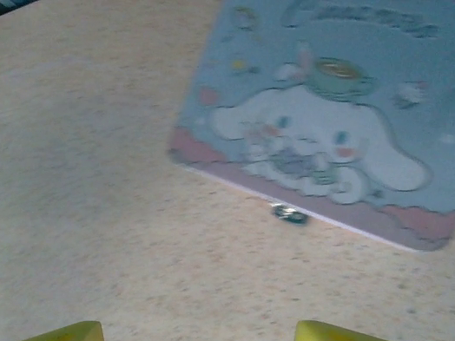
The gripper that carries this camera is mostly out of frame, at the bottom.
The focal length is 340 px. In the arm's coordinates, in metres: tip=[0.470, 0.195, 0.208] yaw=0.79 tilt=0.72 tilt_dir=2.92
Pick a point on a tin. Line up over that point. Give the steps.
Tin: at (322, 113)
Going straight down, the gripper lands at: (301, 284)
Error right in the picture ≈ 0.028 m
Error up in the picture ≈ 0.104 m
Picture right, in the arm's axes = (cos(yaw), sin(yaw)) = (cos(0.79), sin(0.79)) = (0.704, 0.710)
Picture up, in the arm's axes = (-sin(yaw), cos(yaw)) = (-0.710, 0.704)
Move = error right × picture right + error up × picture up = 0.028 × (0.704, 0.710) + 0.104 × (-0.710, 0.704) = (-0.054, 0.093) m
Goal = tip + move = (0.470, 0.195) + (-0.054, 0.093) = (0.416, 0.288) m
Distance to move = √((-0.054)² + 0.093²) = 0.108 m
Lined up already (within 0.02 m)? 0.108 ≥ 0.02, so no
